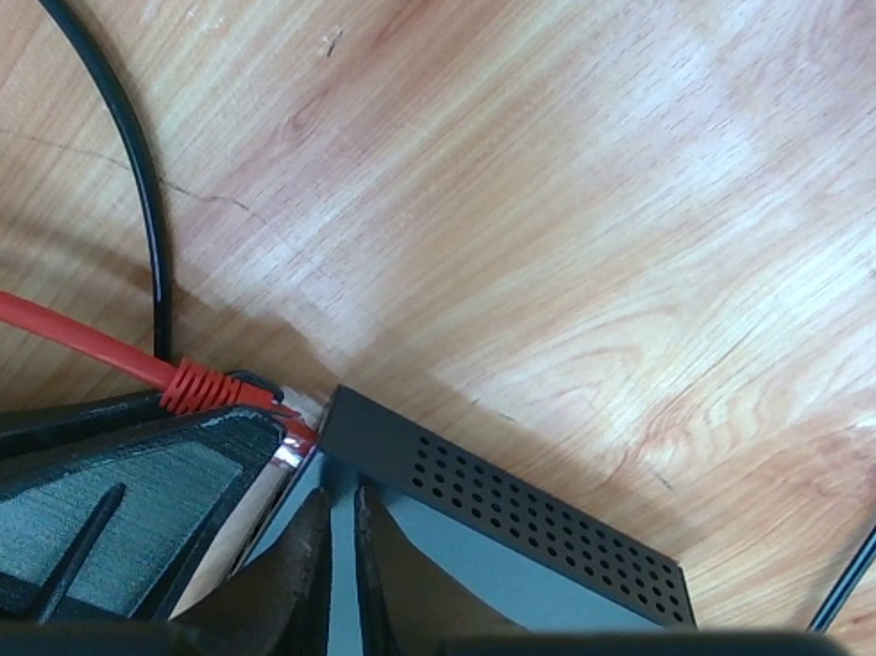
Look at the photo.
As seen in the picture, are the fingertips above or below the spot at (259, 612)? Above.
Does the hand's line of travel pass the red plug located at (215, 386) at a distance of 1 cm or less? Nope.
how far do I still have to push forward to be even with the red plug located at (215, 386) 2.4 cm.
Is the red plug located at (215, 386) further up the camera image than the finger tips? Yep.
